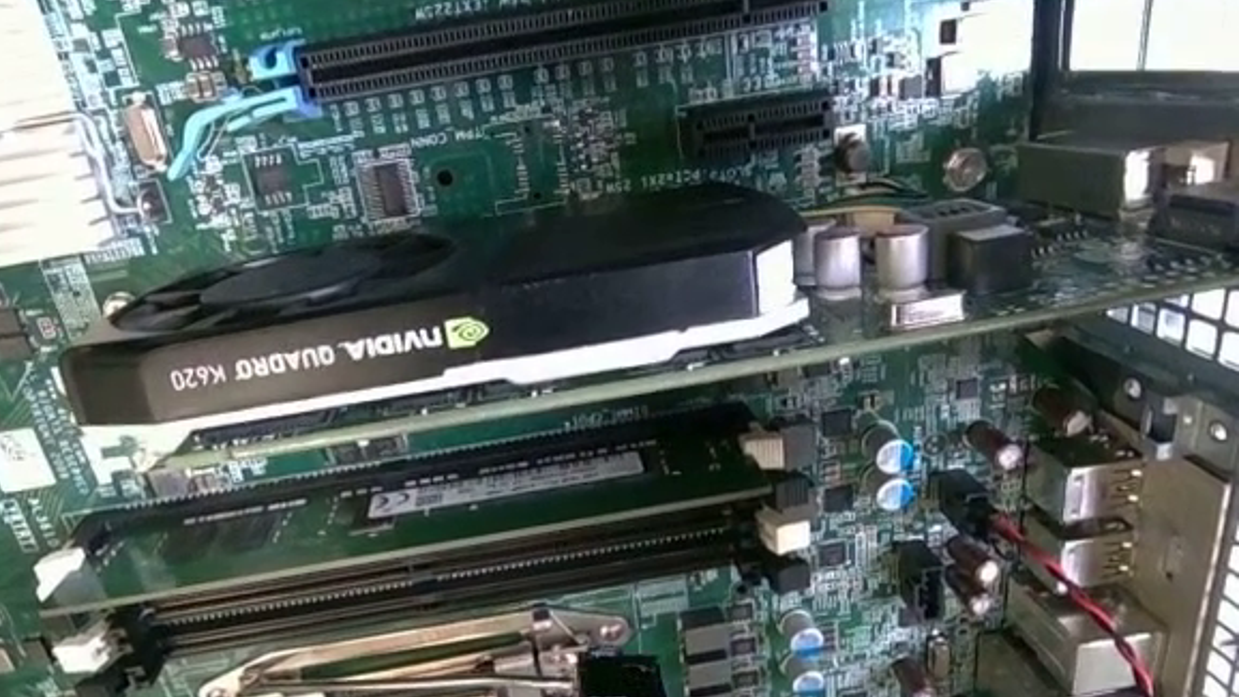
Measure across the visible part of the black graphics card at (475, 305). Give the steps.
Actual size ≈ 8.5 cm
Edge pixels: (63, 374), (789, 254)
Size in pixels = √((789 − 63)² + (374 − 254)²) = 736 px
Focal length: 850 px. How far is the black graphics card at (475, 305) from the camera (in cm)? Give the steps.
Depth = focal length × actual size / size in pixels = 850 × 8.5 / 736 = 9.8 cm
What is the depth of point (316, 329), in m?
0.094
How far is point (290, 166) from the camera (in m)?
0.153
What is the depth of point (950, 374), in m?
0.178
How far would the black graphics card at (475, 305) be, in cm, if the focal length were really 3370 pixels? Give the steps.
Depth = focal length × actual size / size in pixels = 3370 × 8.5 / 736 = 38.9 cm
